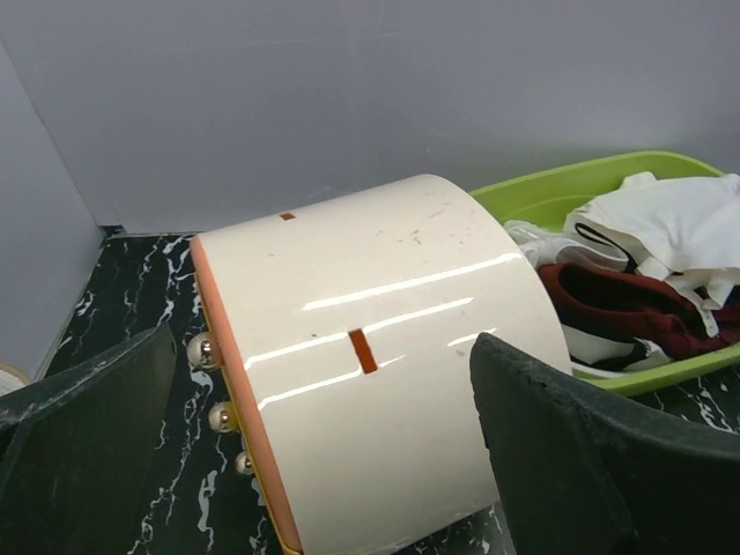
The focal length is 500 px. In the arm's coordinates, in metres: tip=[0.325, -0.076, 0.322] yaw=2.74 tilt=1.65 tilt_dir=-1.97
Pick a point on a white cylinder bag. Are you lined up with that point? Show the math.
White cylinder bag: pixel (357, 283)
Spot straight below the gripper: (338, 497)
Offset right in the image: about 0.014 m
Offset up in the image: about 0.091 m
Image right, in the arm's axes = (cos(yaw), sin(yaw)) = (cos(2.74), sin(2.74)) = (-0.920, 0.391)
Image up, in the arm's axes = (-sin(yaw), cos(yaw)) = (-0.391, -0.920)
Move = offset right * image right + offset up * image up = 0.014 * (-0.920, 0.391) + 0.091 * (-0.391, -0.920) = (-0.048, -0.078) m
New position = tip + move = (0.325, -0.076) + (-0.048, -0.078) = (0.277, -0.154) m
Distance to move = sqrt((-0.048)^2 + (-0.078)^2) = 0.092 m
Lined up (within 0.02 m)? 0.092 >= 0.02, so no
